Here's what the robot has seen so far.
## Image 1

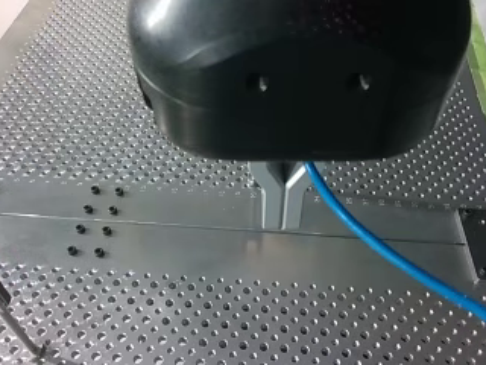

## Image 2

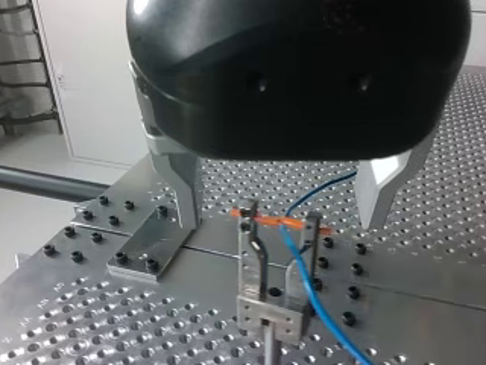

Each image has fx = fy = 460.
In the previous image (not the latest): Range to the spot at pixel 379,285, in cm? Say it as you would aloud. forty-nine centimetres
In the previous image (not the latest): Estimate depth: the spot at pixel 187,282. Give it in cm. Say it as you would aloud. forty-nine centimetres
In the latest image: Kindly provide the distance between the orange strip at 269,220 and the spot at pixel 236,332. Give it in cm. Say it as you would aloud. eighteen centimetres
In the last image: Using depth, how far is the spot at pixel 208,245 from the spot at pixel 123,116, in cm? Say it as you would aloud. one hundred fifty-one centimetres
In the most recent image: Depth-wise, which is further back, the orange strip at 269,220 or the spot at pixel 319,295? the spot at pixel 319,295
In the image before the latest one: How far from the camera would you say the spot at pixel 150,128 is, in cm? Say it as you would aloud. sixty-six centimetres
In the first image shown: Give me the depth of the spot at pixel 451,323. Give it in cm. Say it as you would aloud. forty-seven centimetres
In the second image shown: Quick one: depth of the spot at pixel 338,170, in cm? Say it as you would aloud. fifty-six centimetres
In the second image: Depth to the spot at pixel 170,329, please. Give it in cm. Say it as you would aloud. thirty-four centimetres
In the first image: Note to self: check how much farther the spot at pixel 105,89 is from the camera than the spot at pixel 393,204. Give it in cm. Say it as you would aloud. fifteen centimetres
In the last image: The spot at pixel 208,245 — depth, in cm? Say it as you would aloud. forty-three centimetres
